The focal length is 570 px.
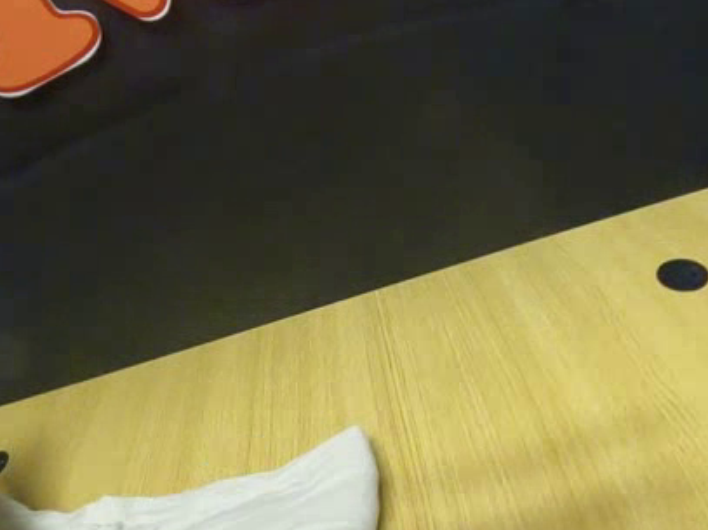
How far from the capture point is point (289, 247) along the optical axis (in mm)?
563

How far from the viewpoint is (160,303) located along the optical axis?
592mm

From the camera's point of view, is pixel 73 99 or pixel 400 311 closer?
pixel 73 99

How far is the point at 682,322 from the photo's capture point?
42.0 cm

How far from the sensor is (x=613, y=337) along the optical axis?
438 millimetres

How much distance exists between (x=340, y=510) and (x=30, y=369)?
0.514 metres

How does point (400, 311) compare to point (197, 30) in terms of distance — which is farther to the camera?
point (400, 311)

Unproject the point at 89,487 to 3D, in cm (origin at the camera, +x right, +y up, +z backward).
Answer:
(-28.0, -26.5, -50.0)

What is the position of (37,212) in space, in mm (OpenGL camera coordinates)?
(-312, 67, -491)

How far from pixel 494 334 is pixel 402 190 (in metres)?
0.177

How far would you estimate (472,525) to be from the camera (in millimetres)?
338

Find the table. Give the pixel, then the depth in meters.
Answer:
(658, 470), 0.317 meters

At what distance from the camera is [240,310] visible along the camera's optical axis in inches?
24.12

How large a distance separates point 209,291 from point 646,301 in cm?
44.3

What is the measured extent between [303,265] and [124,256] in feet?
0.619

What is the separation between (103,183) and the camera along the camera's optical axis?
482mm

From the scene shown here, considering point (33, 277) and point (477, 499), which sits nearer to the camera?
point (477, 499)

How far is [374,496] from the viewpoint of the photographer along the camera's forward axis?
1.171 ft
